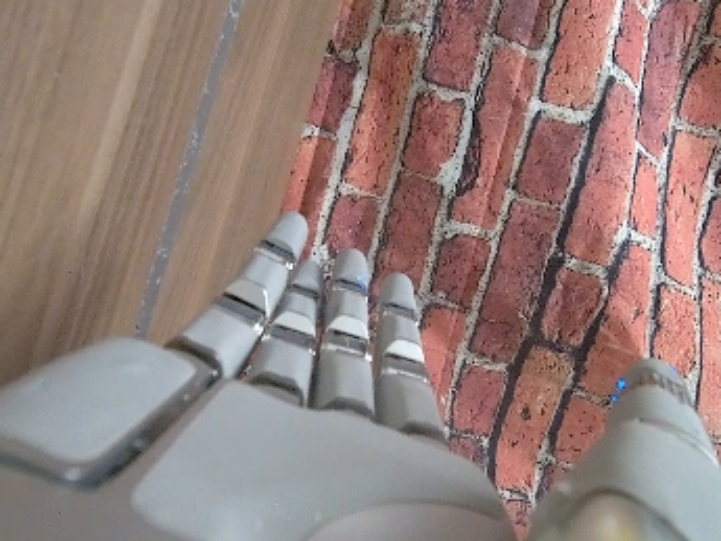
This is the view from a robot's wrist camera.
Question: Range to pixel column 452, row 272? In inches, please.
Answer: I'd estimate 22.1 inches.

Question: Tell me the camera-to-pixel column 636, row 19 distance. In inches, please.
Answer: Maybe 21.4 inches.

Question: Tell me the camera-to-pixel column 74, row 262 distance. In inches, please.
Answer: Close to 8.3 inches.

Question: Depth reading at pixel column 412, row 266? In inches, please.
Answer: Estimated at 22.6 inches.

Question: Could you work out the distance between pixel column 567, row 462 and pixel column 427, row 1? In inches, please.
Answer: approx 21.9 inches

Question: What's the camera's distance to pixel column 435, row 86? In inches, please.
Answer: Roughly 21.7 inches from the viewpoint.

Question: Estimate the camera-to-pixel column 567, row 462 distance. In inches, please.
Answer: 22.7 inches from the camera.

